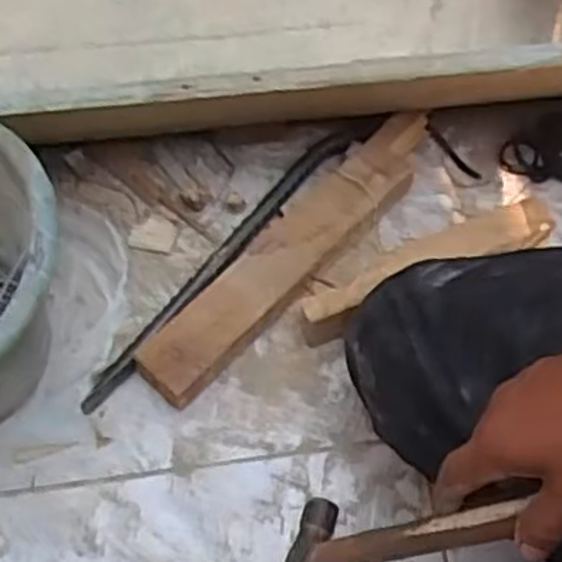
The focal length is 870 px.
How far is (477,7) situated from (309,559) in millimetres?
491

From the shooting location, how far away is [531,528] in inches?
17.40

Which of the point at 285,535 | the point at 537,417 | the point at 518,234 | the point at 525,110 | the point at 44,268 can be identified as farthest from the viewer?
the point at 525,110

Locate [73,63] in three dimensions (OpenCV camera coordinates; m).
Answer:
(-0.180, -0.189, 0.778)

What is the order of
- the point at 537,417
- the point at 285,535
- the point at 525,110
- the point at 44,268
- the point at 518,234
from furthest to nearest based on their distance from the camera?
the point at 525,110
the point at 518,234
the point at 285,535
the point at 44,268
the point at 537,417

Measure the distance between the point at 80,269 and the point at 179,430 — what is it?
179 mm

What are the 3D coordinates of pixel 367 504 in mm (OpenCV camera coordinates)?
(66, 170, 648)

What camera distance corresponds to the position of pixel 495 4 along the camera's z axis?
0.759 metres

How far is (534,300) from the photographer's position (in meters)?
0.529

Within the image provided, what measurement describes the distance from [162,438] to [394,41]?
1.338 feet

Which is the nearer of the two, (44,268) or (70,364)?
(44,268)

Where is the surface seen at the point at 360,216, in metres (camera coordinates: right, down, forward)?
(0.068, -0.054, 0.737)

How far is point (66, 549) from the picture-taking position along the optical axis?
638mm

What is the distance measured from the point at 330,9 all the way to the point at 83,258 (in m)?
0.315

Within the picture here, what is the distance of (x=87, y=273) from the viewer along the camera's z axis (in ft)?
2.493

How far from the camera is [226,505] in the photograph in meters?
0.651

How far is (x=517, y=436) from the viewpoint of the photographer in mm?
429

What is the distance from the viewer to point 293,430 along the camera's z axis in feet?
2.229

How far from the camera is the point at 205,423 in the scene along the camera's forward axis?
26.88 inches

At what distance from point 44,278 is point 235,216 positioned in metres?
0.243

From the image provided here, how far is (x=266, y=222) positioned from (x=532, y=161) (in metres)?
0.255

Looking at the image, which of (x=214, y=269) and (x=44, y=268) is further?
(x=214, y=269)

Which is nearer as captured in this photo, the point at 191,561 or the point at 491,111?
the point at 191,561
